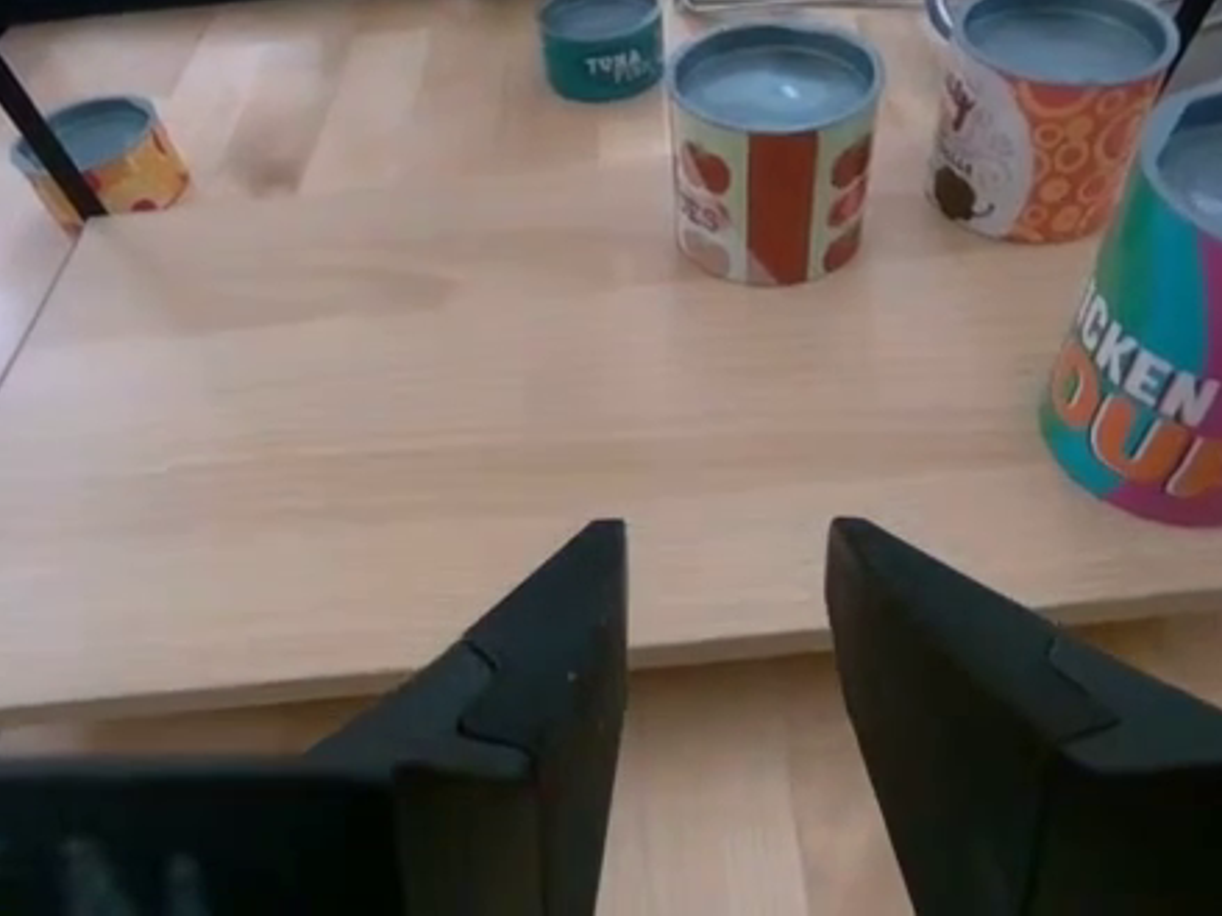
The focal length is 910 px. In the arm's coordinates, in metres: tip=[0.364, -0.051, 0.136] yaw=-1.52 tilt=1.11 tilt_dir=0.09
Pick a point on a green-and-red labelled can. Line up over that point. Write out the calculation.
Green-and-red labelled can: pixel (778, 84)
Spot straight below the gripper: (747, 855)
Offset right in the image ≈ 0.023 m
Offset up in the image ≈ 0.208 m
Image right, in the arm's axes = (cos(yaw), sin(yaw)) = (cos(-1.52), sin(-1.52)) = (0.051, -0.999)
Image up, in the arm's axes = (-sin(yaw), cos(yaw)) = (0.999, 0.051)
Move = offset right * image right + offset up * image up = 0.023 * (0.051, -0.999) + 0.208 * (0.999, 0.051) = (0.209, -0.012) m
Goal = tip + move = (0.364, -0.051) + (0.209, -0.012) = (0.573, -0.063) m
Length of the move = sqrt(0.209^2 + (-0.012)^2) = 0.209 m
Lined up before moving (within 0.02 m)? 0.209 >= 0.02, so no
